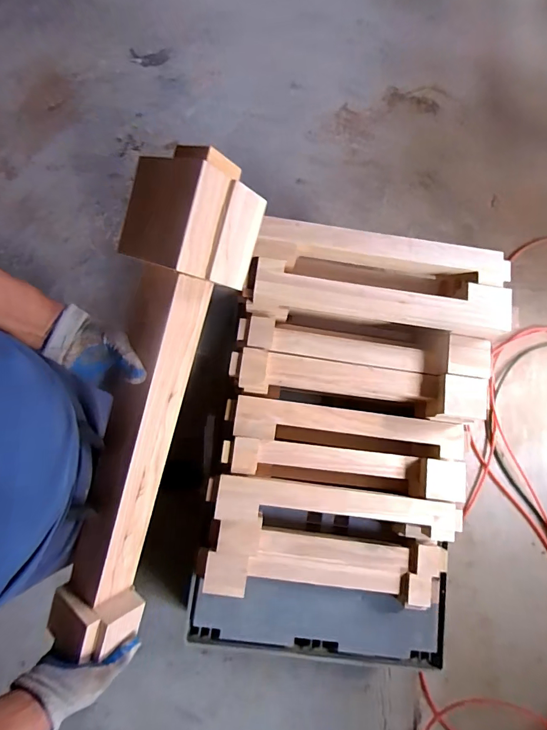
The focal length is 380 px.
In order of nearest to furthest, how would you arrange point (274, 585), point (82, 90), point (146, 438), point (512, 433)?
1. point (146, 438)
2. point (274, 585)
3. point (512, 433)
4. point (82, 90)

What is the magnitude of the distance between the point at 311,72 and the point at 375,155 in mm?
525

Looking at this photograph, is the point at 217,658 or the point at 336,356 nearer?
the point at 336,356

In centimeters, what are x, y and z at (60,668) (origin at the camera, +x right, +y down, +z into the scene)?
(-27.8, 39.7, 50.7)

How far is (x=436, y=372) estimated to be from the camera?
1.045m

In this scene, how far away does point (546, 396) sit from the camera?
1.470 meters

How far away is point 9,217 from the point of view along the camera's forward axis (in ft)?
4.759

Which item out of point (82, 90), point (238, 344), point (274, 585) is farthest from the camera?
point (82, 90)

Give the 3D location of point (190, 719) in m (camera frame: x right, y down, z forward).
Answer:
(-0.249, 1.062, 1.163)

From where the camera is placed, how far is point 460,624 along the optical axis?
1260mm

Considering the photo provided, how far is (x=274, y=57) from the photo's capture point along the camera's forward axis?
1723 mm

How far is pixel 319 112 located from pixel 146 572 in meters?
1.944

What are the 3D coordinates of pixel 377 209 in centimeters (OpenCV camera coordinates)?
(45.0, -67.3, 164.4)

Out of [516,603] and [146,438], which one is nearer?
[146,438]

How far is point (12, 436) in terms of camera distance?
0.366 m

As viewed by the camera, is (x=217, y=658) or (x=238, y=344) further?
(x=217, y=658)

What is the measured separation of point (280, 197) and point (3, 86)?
1.306 metres

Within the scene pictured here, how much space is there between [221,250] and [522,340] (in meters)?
1.486

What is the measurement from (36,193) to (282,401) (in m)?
1.314

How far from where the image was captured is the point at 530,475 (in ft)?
4.582

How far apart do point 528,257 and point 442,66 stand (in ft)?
3.306

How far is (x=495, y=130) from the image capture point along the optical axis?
1.674 meters

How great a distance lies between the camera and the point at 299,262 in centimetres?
109.2
